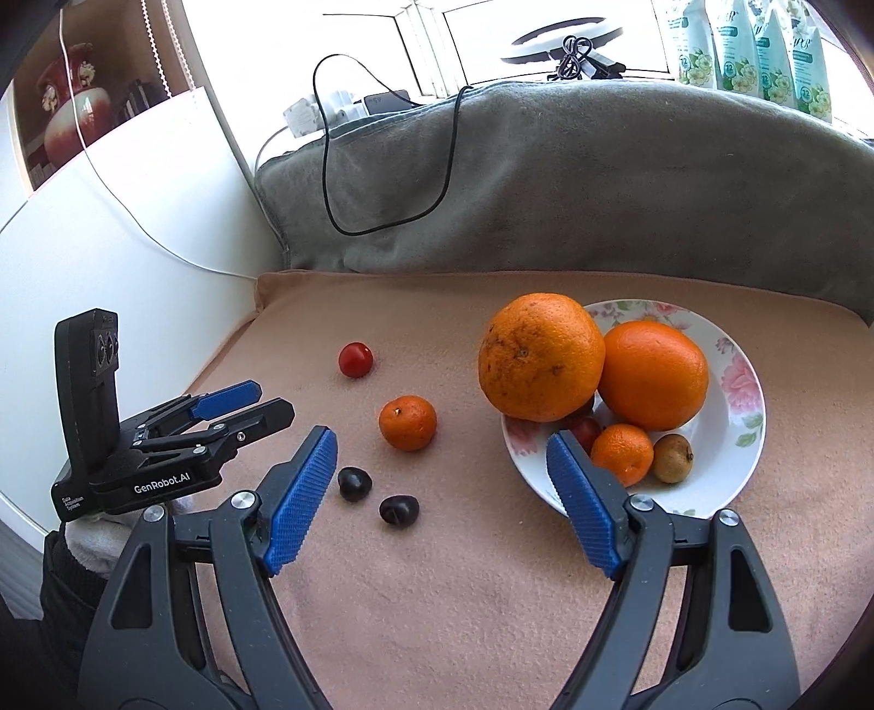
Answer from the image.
Let's figure out how wide the red tomato is.
A: 3 cm
B: 2 cm
A
How far into the scene is the red tomato, counting from the camera?
A: 60 cm
B: 120 cm
C: 15 cm
D: 30 cm
D
Depth of the grey towel from the viewer?
A: 13 cm
B: 4 cm
C: 8 cm
D: 23 cm
D
what is distance of the small mandarin to the camera
A: 8 cm
B: 15 cm
B
